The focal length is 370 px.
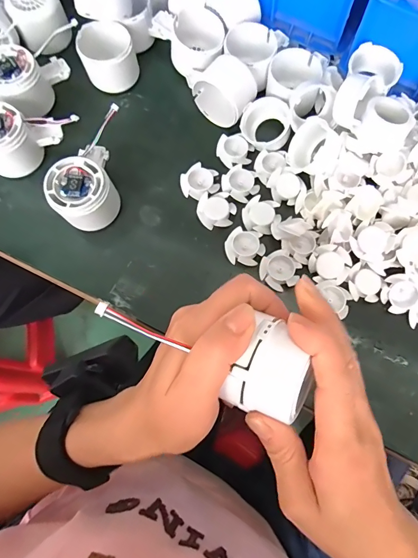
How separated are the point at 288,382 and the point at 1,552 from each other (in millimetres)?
206

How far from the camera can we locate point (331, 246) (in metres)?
0.357

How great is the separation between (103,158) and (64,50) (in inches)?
6.78

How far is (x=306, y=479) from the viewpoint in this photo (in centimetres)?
19.1

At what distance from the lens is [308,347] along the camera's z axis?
17.9 cm

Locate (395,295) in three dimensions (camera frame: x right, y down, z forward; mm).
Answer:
(187, 17, 350)

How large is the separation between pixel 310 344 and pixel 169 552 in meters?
0.153

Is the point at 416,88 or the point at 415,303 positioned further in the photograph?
the point at 416,88

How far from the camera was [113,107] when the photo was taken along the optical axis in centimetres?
36.7

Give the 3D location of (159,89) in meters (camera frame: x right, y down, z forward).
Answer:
(-0.057, -0.225, 0.448)

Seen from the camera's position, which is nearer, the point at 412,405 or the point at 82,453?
the point at 82,453

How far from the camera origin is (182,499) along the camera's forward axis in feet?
0.932

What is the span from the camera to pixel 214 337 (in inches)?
7.20

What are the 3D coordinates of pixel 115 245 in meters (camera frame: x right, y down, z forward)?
(-0.096, -0.035, 0.395)

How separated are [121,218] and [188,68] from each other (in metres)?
0.193

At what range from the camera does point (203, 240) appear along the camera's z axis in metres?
0.391

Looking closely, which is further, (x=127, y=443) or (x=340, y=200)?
(x=340, y=200)

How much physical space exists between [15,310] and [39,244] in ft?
1.036

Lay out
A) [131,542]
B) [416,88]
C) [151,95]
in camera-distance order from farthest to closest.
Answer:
[151,95] → [416,88] → [131,542]

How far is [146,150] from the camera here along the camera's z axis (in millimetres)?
431

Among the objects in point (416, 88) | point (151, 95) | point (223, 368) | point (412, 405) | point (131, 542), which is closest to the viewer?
point (223, 368)

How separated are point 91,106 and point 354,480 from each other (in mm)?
462

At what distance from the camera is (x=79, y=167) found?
0.363m
